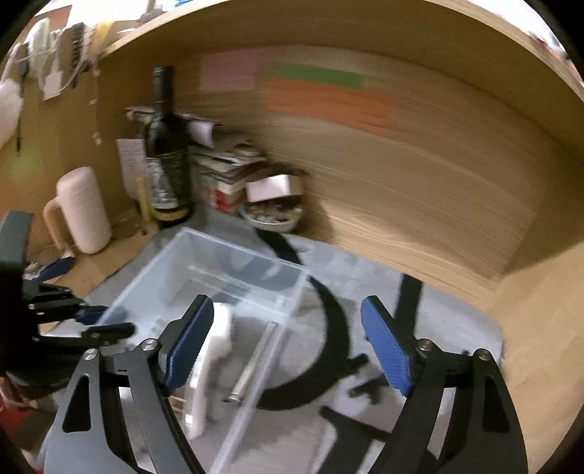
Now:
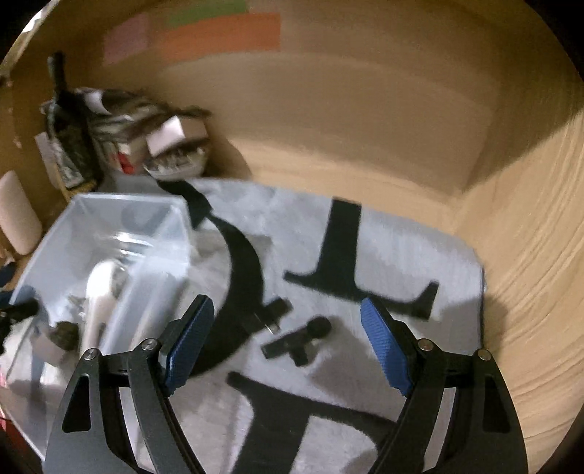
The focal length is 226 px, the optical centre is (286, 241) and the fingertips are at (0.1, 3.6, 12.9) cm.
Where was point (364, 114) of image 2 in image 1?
[437, 204]
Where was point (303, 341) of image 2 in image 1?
[376, 386]
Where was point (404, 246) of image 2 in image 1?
[451, 320]
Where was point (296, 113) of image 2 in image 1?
[385, 195]
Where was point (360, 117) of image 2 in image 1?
[434, 206]
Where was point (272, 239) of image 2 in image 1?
[357, 304]
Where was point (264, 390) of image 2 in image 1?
[346, 420]
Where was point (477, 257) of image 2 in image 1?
[501, 334]
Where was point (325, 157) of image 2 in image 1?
[400, 235]
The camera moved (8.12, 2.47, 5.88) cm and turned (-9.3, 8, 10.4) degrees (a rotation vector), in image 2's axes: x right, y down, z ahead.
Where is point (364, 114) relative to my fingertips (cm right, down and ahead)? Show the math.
In image 1: (437, 204)
Lens distortion: too large to triangulate
Depth by eye ≈ 25.9 cm
Right of the camera ≈ 10.6 cm
Down from the camera ≈ -17.4 cm
Offset = (right, down, depth) - fingertips = (10.6, -17.4, 25.9) - (0.1, 3.6, 12.9) = (10.5, -21.0, 13.0) cm
Between the fingers? no
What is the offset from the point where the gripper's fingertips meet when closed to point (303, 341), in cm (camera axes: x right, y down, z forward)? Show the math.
In image 1: (376, 386)
Lens distortion: too large to triangulate
Depth by eye ≈ 17.9 cm
Right of the camera ≈ 1.4 cm
Down from the camera ≈ 8.5 cm
Offset = (right, down, depth) - fingertips = (1.4, 8.5, 17.9) - (0.1, 3.6, 12.9) = (1.3, 4.9, 5.0) cm
Between the fingers? no
